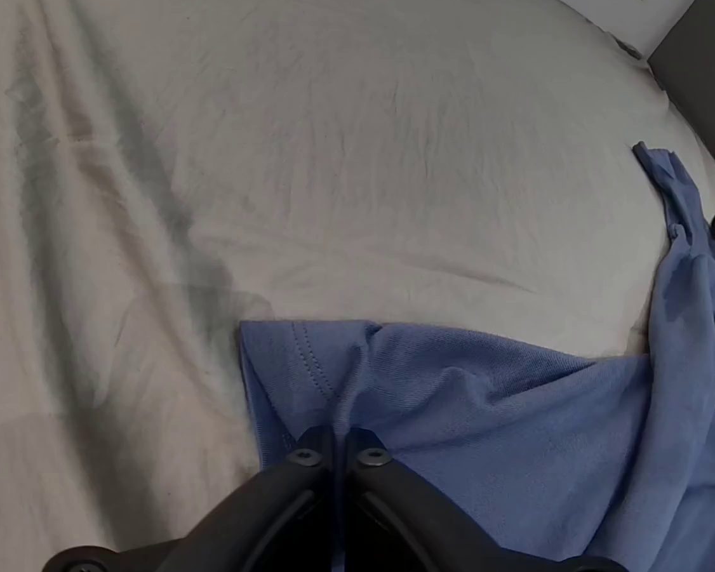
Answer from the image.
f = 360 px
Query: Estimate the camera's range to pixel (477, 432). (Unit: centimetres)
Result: I'd say 12.8 centimetres.
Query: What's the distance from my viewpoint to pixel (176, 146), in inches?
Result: About 5.2 inches from the camera.
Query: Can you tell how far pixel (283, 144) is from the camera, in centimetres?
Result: The camera is 15.0 centimetres from pixel (283, 144).
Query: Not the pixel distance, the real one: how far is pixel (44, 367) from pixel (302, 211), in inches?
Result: I'd say 4.3 inches.
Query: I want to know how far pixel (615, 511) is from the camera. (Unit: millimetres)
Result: Its depth is about 132 millimetres.
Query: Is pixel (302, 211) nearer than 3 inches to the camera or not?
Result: no
